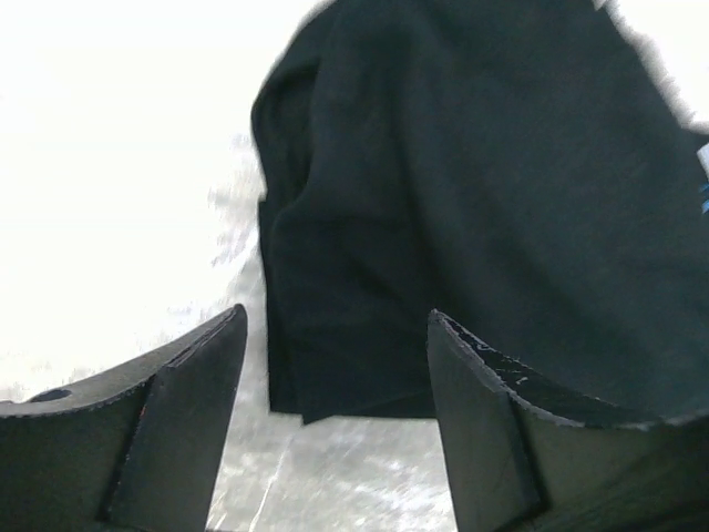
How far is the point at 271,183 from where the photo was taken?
186mm

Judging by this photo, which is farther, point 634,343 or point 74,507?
point 634,343

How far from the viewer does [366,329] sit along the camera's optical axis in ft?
0.659

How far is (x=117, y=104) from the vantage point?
0.562 feet

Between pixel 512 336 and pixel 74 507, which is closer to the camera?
pixel 74 507

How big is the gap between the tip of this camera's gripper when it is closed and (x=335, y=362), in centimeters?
6.0

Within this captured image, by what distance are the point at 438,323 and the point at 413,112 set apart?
0.087m

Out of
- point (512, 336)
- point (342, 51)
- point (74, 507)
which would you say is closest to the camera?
point (74, 507)

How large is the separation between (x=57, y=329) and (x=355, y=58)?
16.8 centimetres

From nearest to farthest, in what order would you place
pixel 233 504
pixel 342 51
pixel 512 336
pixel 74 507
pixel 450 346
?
1. pixel 74 507
2. pixel 450 346
3. pixel 342 51
4. pixel 512 336
5. pixel 233 504

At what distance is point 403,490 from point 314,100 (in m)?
0.205

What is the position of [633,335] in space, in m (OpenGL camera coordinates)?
(0.127, -0.030, -0.194)

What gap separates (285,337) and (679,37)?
0.801 ft

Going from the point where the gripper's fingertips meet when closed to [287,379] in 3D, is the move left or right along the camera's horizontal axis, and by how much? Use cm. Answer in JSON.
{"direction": "left", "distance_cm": 2.5}

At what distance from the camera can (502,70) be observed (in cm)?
17.3

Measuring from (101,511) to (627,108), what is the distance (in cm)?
21.9

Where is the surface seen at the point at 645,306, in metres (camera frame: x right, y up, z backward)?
(0.132, -0.017, -0.194)

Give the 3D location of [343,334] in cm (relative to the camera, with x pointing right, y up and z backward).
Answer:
(-0.4, -3.0, -20.0)

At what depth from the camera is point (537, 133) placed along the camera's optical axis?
0.580 feet

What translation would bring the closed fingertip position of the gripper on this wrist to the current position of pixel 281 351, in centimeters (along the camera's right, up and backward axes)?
(-2.7, -2.1, -5.5)

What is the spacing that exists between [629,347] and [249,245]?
17.7 cm

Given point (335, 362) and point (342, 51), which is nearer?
point (342, 51)

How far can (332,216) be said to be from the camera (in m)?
0.182

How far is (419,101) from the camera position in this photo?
0.170m

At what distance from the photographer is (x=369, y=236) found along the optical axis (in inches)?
7.41

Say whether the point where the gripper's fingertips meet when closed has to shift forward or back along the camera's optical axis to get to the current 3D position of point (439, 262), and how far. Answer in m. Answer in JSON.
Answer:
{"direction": "forward", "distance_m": 0.036}

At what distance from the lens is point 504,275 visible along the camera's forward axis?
0.604ft
